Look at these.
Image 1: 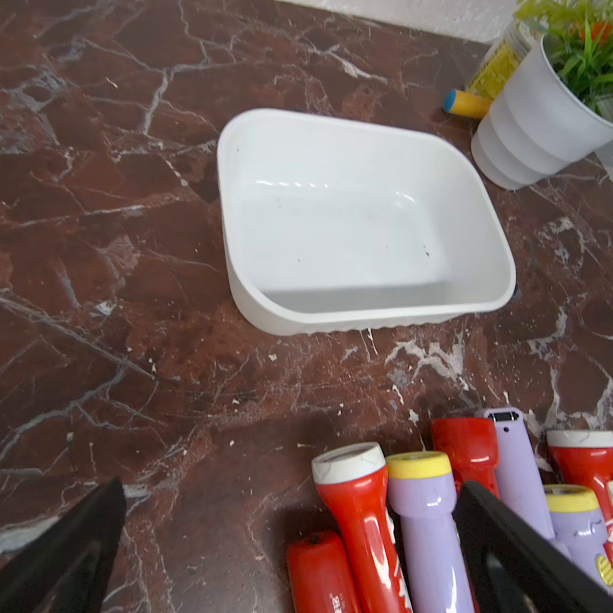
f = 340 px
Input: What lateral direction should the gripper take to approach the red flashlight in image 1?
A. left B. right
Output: B. right
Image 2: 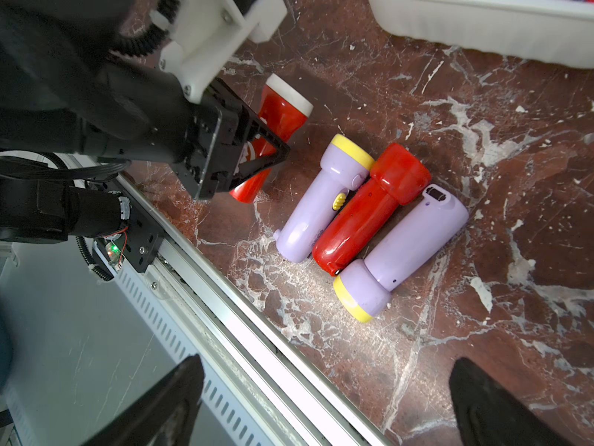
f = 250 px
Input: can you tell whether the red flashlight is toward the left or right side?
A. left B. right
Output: B. right
